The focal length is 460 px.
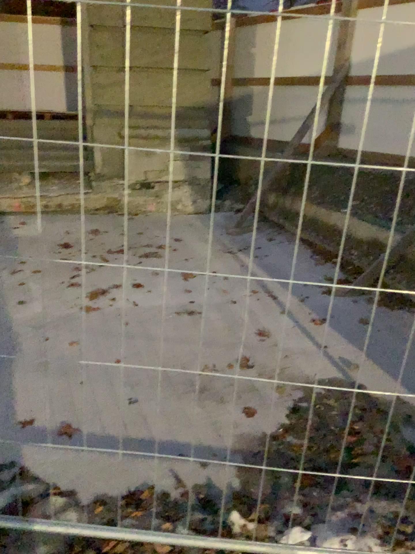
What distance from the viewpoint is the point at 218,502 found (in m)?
1.86

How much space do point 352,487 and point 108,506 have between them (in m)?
1.02

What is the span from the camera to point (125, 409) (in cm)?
237

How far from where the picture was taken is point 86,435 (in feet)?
7.14

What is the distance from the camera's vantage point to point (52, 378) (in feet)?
8.50

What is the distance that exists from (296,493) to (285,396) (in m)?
0.73

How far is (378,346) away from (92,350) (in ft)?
6.33

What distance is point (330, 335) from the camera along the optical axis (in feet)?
10.7

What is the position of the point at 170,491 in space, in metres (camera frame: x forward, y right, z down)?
(1.91, -0.15, 0.92)

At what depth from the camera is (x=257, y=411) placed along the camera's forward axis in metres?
2.44

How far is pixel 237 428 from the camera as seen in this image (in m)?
2.31

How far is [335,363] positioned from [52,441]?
174cm

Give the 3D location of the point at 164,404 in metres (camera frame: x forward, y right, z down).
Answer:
(2.44, -0.23, 0.71)

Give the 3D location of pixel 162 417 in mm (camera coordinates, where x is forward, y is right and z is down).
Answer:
(2346, -228, 752)

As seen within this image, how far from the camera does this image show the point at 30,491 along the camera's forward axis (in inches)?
73.0

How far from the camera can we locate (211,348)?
302 centimetres

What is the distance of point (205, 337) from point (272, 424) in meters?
0.90
